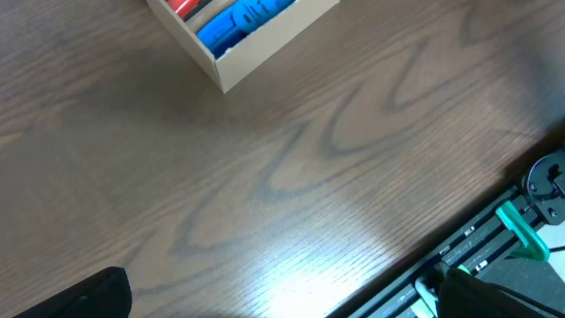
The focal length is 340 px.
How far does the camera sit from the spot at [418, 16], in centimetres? ~44.0cm
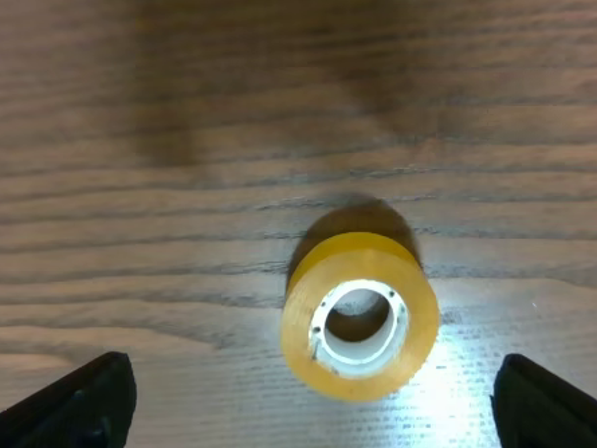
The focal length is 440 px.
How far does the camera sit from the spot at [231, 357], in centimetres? ~17.3cm
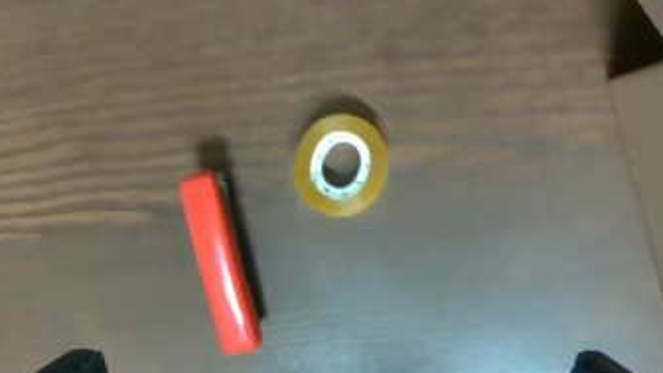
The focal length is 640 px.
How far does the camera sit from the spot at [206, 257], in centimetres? ~35.3cm
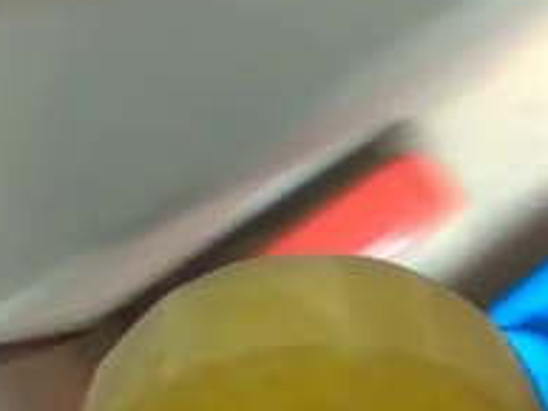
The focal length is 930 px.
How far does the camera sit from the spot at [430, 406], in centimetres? ~7.5cm
